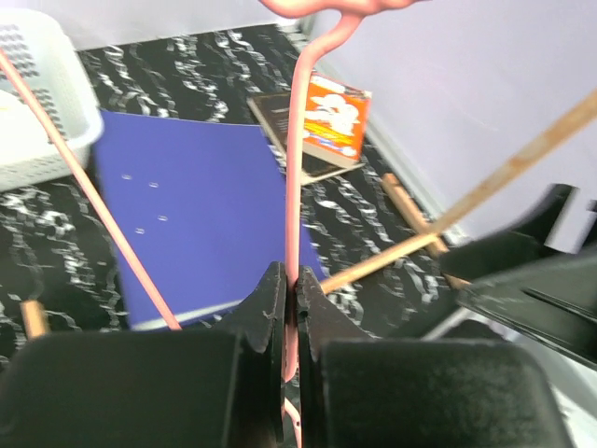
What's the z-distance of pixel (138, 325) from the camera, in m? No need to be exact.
Approx. 0.40m.

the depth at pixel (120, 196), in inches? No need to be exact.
Approx. 18in.

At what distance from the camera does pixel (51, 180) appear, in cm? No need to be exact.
Approx. 53cm.

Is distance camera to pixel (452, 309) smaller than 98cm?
Yes.

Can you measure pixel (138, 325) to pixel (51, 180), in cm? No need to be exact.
Approx. 29cm.

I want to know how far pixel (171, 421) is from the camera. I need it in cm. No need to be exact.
Approx. 4cm.

